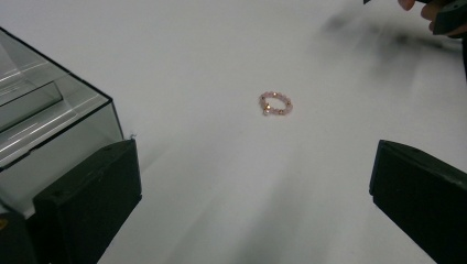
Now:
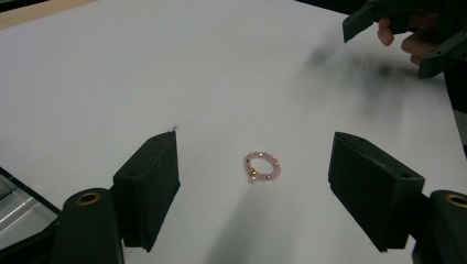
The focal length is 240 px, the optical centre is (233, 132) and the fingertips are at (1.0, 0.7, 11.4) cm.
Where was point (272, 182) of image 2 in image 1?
[284, 117]
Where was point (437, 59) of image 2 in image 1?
[453, 14]
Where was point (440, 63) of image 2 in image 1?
[456, 16]
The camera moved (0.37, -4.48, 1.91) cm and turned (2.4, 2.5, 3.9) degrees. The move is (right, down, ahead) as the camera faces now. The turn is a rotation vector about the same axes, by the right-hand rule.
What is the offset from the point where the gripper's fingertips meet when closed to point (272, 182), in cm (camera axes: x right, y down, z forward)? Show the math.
In image 1: (284, 117)
Lens distortion: small
With the camera's turn undone = (284, 117) rotated by (-2.4, -2.5, -3.9) degrees = (272, 124)
Disparity in y = 124 - 182 = -58 px
Pixels from centre = 124 - 132 = -8 px
Depth = (focal length * move down - pixels from centre * move ahead) / disparity = (240 * (-4.48) - (-8) * 1.91) / (-58) = (-1075.2 - (-15.28)) / (-58) = -1059.92 / (-58) = 18.3 cm
Right of the camera = (x - centre x) * depth / focal length = (272 - 233) * 18.3 / 240 = 3.0 cm
Down from the camera = (y - centre y) * depth / focal length = (182 - 132) * 18.3 / 240 = 3.8 cm
From the fingertips = (right, down, depth) - fingertips = (3.0, 3.8, 18.3) - (1.0, 0.7, 11.4) = (2.0, 3.1, 6.9) cm
Would the fingertips close on that exact spot? no
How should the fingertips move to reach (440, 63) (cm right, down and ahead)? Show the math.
In image 1: (456, 16)
Lens distortion: small
With the camera's turn undone = (456, 16) rotated by (-2.4, -2.5, -3.9) degrees = (426, 19)
Disparity in y = 19 - 63 = -44 px
Pixels from centre = 19 - 132 = -113 px
Depth = (focal length * move down - pixels from centre * move ahead) / disparity = (240 * (-4.48) - (-113) * 1.91) / (-44) = (-1075.2 - (-215.83)) / (-44) = -859.37 / (-44) = 19.5 cm
Right of the camera: about 17.0 cm
Down from the camera: about -5.7 cm
From the fingertips = (right, down, depth) - fingertips = (17.0, -5.7, 19.5) - (1.0, 0.7, 11.4) = (16.0, -6.4, 8.1) cm
Would the fingertips close on that exact spot? no
